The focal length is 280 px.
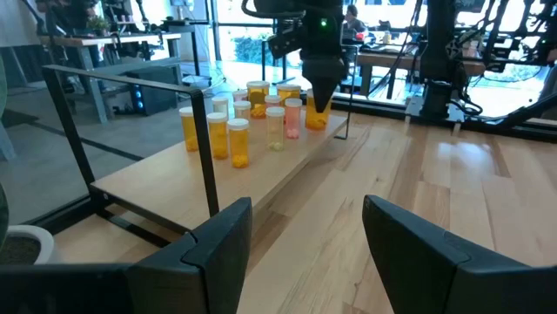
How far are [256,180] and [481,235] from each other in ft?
0.900

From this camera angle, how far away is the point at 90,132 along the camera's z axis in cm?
289.8

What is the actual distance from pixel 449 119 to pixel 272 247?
54.4cm

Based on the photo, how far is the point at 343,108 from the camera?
0.764m

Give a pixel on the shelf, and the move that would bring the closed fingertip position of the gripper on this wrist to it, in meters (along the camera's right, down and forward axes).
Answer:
(173, 178), offset (-0.144, 0.004, 0.243)

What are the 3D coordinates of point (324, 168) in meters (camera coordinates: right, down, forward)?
(0.072, 0.015, 0.474)

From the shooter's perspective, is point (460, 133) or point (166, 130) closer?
point (460, 133)

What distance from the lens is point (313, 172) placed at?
46.1 centimetres

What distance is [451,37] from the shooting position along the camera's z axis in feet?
1.875

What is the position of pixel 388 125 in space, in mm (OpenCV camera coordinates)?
(253, -81, 662)

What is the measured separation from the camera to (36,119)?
126.64 inches

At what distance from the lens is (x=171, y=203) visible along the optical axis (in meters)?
0.305

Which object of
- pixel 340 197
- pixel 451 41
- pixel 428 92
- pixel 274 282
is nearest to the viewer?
pixel 274 282

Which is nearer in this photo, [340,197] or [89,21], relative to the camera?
[340,197]

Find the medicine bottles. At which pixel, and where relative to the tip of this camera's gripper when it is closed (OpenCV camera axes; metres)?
[243,111], offset (-0.068, -0.093, 0.323)

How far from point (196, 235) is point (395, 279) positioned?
0.058 meters

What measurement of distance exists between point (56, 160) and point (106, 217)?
2.586 m

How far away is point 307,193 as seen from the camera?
40.8cm

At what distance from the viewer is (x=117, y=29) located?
10.688 ft
